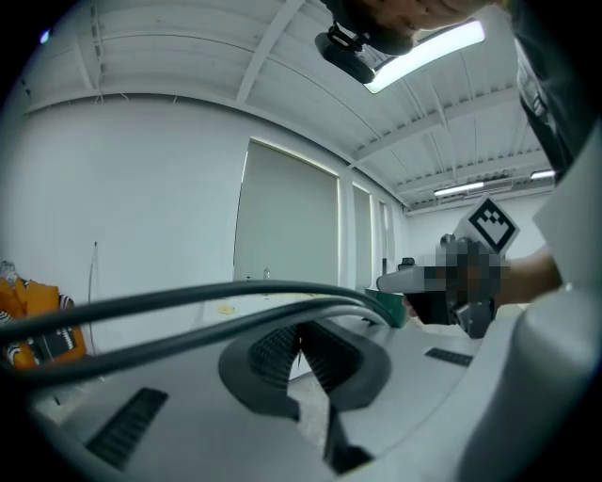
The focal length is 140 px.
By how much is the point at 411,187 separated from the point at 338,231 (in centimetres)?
210.1

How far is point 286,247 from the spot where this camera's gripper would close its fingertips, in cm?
157.4

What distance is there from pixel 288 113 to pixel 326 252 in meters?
1.92

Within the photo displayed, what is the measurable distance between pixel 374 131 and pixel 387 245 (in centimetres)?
235.7

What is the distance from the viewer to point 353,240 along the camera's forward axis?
2.15m

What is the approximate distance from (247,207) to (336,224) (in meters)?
1.35

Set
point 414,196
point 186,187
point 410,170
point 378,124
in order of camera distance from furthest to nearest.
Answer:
1. point 414,196
2. point 410,170
3. point 378,124
4. point 186,187

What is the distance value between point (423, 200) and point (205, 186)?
4.54m

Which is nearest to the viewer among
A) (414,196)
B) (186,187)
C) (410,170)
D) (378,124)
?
(186,187)

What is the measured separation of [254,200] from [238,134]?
0.75 meters

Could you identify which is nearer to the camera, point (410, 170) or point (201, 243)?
point (201, 243)

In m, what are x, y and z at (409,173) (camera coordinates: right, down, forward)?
(2.164, -1.344, 2.289)

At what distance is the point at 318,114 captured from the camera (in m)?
1.40

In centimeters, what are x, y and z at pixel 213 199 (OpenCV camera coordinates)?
(-76.9, -36.2, 109.3)

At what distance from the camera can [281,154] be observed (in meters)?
1.68

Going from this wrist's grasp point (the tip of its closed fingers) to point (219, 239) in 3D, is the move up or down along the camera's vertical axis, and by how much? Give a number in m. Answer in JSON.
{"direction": "up", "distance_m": 0.063}

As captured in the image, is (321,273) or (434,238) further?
(434,238)

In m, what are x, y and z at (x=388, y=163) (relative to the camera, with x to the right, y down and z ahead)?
(1.572, -1.395, 2.139)

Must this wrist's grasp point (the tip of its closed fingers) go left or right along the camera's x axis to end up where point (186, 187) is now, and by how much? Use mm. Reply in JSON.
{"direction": "left", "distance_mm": 975}

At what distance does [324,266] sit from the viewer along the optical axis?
199.7 centimetres

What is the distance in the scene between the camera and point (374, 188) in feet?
8.90

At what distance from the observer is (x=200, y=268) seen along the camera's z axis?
1.01m

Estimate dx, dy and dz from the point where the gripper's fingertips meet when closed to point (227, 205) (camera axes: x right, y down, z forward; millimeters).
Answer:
(-672, -366, 1055)

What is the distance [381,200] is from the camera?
111.81 inches

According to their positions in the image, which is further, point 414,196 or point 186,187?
point 414,196

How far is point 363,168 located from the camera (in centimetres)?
218.0

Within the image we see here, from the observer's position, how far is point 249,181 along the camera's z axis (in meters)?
1.45
